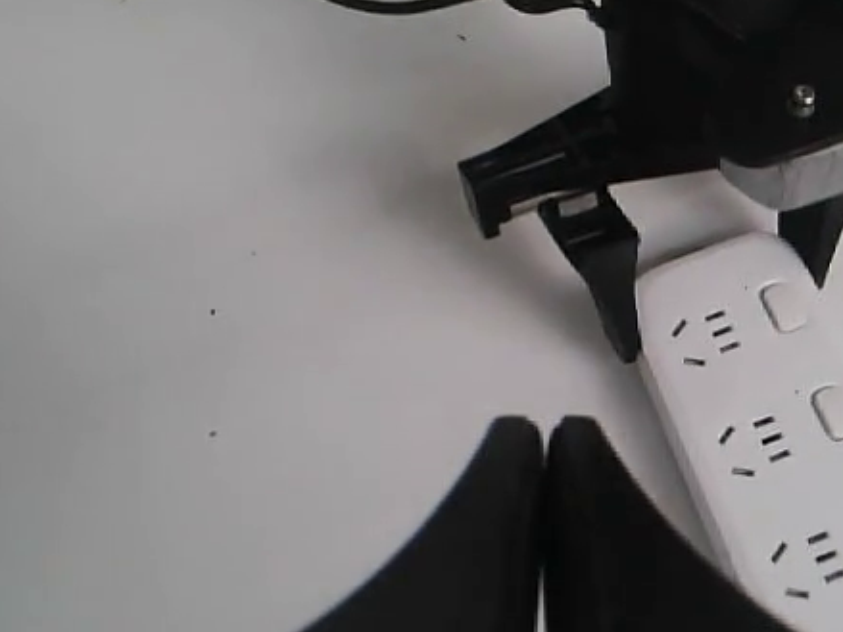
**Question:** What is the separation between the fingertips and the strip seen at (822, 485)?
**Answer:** Around 229 millimeters to the strip seen at (822, 485).

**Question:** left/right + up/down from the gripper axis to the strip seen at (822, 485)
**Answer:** The gripper should go 99 millimeters right and 109 millimeters down.

